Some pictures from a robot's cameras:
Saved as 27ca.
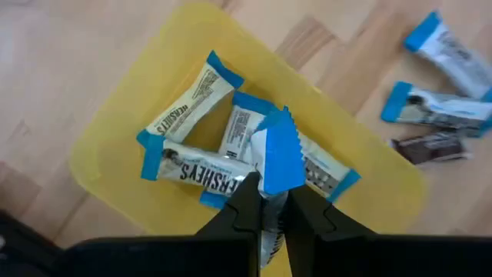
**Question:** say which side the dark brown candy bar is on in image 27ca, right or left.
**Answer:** Right.

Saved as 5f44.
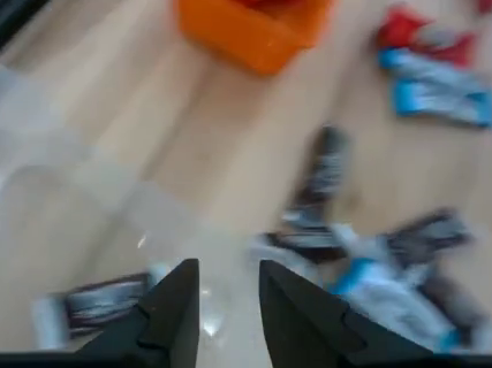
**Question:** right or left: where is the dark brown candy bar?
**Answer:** Right.

